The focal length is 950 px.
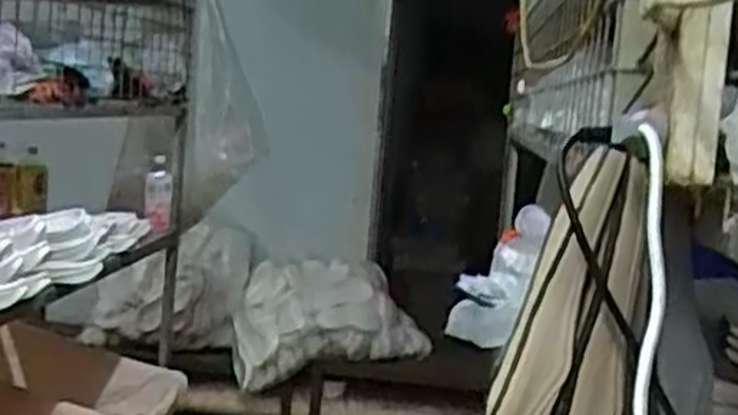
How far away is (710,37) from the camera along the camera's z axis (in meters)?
0.604

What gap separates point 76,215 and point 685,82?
1.673 m

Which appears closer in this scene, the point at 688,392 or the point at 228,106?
the point at 688,392

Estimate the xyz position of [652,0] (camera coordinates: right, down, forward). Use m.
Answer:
(0.182, -0.133, 0.606)

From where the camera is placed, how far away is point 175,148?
9.007ft

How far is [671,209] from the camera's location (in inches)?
24.79

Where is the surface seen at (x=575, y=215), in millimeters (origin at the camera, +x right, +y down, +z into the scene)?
(157, 6, 722)

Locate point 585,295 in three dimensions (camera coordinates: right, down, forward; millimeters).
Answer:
(165, 67, 727)

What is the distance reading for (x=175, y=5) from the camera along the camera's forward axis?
2.566 m

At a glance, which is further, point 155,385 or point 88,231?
point 155,385

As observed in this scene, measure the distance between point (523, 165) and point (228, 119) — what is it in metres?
0.859

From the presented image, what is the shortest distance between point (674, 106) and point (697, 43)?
4.3cm

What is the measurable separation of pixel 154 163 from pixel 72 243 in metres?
0.738

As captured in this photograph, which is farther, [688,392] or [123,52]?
[123,52]

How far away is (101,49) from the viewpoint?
2168 millimetres

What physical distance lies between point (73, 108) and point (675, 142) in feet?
5.365

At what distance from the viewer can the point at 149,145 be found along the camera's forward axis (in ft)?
8.785

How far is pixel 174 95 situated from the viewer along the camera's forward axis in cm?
252.7

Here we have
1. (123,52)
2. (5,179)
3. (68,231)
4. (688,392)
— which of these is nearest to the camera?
(688,392)

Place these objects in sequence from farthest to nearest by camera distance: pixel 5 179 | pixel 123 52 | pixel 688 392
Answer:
pixel 5 179 > pixel 123 52 > pixel 688 392

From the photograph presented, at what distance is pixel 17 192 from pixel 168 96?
564mm

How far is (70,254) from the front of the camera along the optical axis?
2046 mm

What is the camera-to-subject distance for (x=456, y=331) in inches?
68.69
